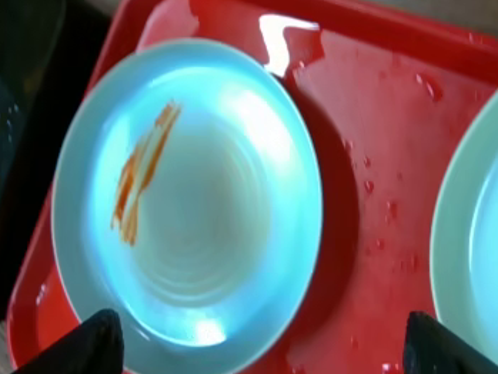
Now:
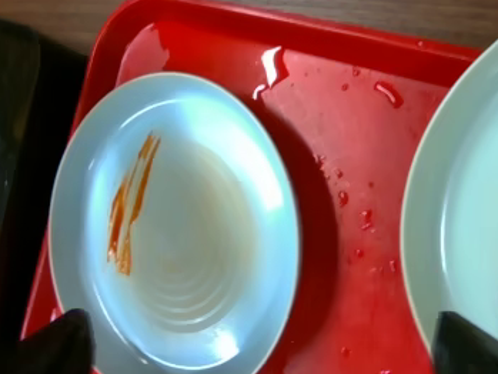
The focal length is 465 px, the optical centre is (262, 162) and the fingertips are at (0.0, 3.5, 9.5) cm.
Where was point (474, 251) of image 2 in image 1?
out of view
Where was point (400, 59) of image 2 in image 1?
[445, 51]
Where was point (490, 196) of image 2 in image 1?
out of view
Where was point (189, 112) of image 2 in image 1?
[214, 83]
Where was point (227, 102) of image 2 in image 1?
[257, 77]
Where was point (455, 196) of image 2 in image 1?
[490, 198]
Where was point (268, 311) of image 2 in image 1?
[277, 297]
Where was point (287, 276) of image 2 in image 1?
[302, 262]
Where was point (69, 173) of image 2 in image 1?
[80, 134]
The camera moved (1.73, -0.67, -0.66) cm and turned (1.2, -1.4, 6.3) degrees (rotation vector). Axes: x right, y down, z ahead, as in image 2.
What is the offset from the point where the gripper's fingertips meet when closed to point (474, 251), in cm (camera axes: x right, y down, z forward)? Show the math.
Match in image 1: out of view, so can't triangulate
Estimated depth ~ 18.1 cm
Right of the camera = (x - centre x) * depth / focal length = (474 - 262) * 18.1 / 465 = 8.3 cm
Down from the camera = (y - centre y) * depth / focal length = (251 - 162) * 18.1 / 465 = 3.5 cm
Offset = (right, down, depth) - fingertips = (8.3, 3.5, 18.1) - (0.0, 3.5, 9.5) = (8.3, 0.0, 8.6) cm
Is that point where the fingertips would close? no
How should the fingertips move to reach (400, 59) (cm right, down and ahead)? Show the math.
Match in image 1: (445, 51)
Lens distortion: small
Without the rotation = (445, 51) rotated by (-1.2, 1.4, -6.3) degrees = (444, 40)
Shift in x = 444 - 400 = 44 px
Pixels from centre = 444 - 262 = 182 px
Depth = (focal length * move right - pixels from centre * move ahead) / shift = (465 * 1.73 - 182 * (-0.66)) / 44 = (804.45 - (-120.12)) / 44 = 924.57 / 44 = 21.0 cm
Right of the camera = (x - centre x) * depth / focal length = (400 - 262) * 21.0 / 465 = 6.2 cm
Down from the camera = (y - centre y) * depth / focal length = (59 - 162) * 21.0 / 465 = -4.7 cm
Offset = (right, down, depth) - fingertips = (6.2, -4.7, 21.0) - (0.0, 3.5, 9.5) = (6.2, -8.2, 11.5) cm
Is that point where the fingertips would close? no
